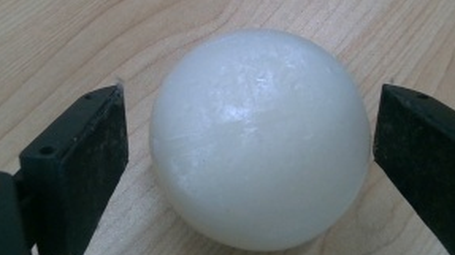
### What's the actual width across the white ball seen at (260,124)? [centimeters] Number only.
6.2

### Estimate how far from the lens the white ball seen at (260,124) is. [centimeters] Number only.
9.4

